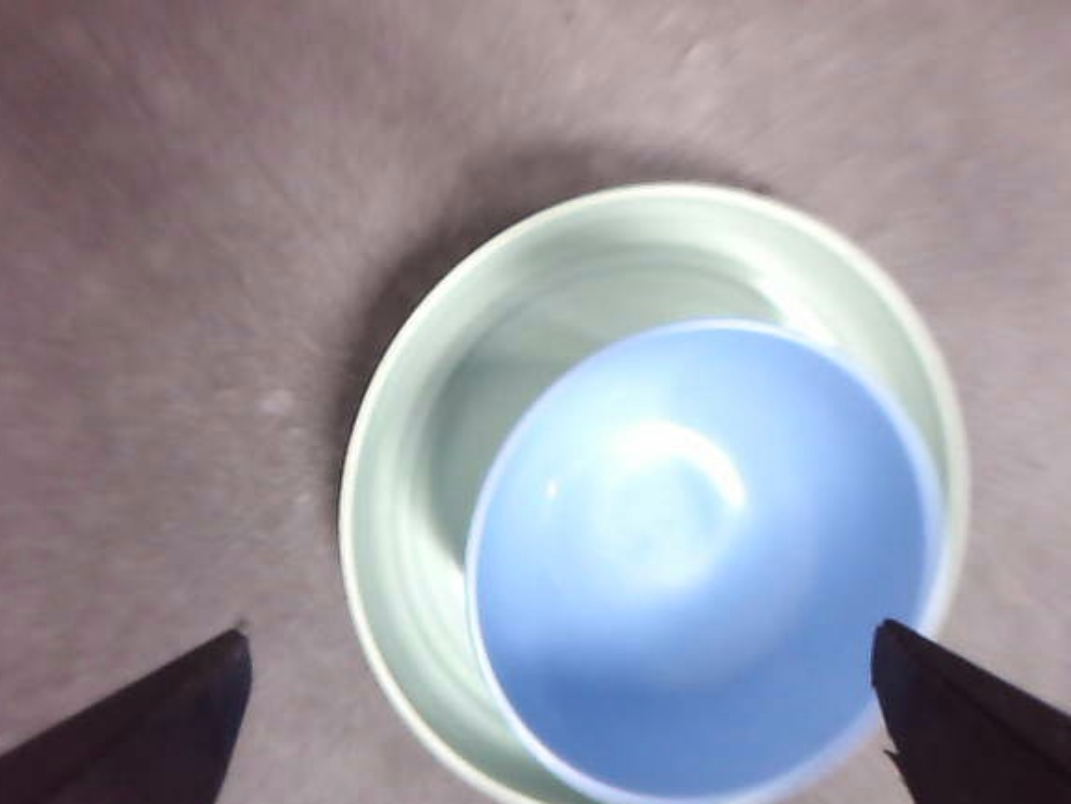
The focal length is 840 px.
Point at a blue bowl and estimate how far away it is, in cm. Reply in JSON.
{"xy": [706, 518], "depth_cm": 28.4}
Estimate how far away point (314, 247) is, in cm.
25.5
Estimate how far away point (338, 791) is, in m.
0.27
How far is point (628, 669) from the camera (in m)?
0.26
